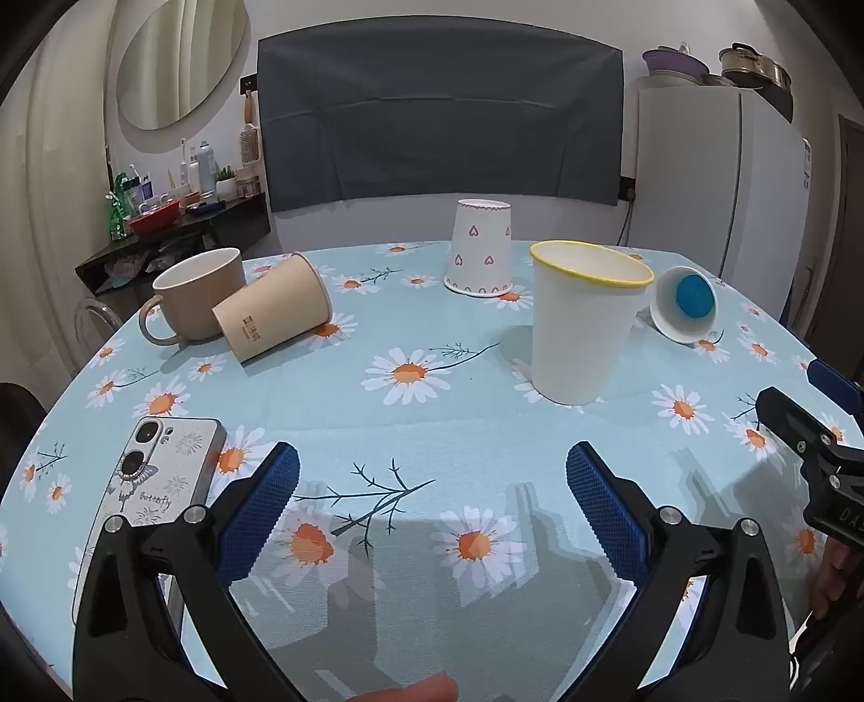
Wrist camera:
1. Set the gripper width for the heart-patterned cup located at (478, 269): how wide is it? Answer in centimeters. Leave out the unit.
5.9
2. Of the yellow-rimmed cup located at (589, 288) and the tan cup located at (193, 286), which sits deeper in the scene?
tan cup
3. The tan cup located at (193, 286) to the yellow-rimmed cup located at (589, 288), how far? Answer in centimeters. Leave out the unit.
29.3
